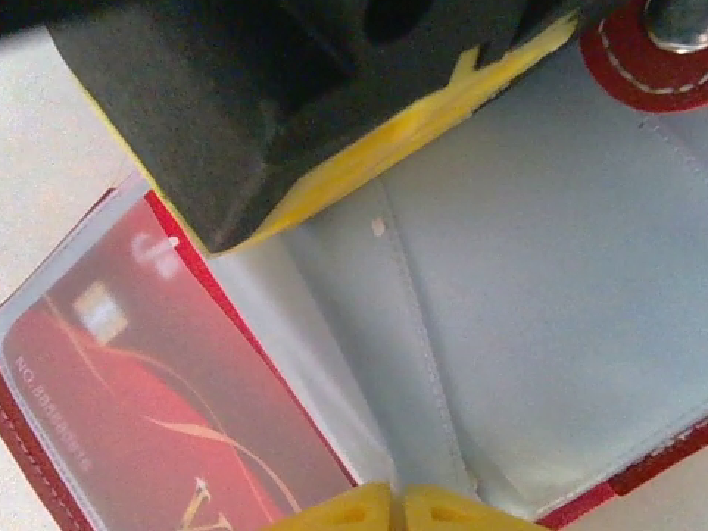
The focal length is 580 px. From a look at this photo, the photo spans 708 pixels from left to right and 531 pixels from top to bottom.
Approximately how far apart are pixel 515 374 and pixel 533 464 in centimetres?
1.6

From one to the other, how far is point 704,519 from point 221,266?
0.10 metres

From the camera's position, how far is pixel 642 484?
9.2 centimetres

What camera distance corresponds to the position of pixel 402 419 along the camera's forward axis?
10.4 cm

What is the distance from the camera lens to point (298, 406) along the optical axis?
11.2cm

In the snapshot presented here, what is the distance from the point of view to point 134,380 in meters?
0.13

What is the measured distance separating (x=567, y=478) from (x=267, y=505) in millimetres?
58

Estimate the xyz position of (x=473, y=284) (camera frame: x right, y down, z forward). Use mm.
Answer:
(21, 3, 100)

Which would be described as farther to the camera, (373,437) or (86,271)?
(86,271)

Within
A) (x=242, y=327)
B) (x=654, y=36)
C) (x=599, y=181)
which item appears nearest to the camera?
(x=654, y=36)

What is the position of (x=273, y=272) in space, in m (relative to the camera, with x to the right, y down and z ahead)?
(-0.016, 0.002, 0.113)

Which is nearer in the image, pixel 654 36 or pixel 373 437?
pixel 654 36

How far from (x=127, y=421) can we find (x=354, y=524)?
0.239 feet

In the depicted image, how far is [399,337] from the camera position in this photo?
0.343ft

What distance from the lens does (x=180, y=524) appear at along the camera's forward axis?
12.3cm

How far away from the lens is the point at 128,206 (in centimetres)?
12.6

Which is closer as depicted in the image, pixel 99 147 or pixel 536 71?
pixel 536 71

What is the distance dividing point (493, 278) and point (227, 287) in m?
0.05

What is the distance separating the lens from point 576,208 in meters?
0.10

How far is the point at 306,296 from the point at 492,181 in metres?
0.04

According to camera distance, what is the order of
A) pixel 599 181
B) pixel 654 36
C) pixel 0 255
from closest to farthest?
1. pixel 654 36
2. pixel 599 181
3. pixel 0 255

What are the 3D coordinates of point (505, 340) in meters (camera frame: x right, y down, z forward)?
(0.026, 0.013, 0.098)

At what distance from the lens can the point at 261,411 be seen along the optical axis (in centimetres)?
11.5
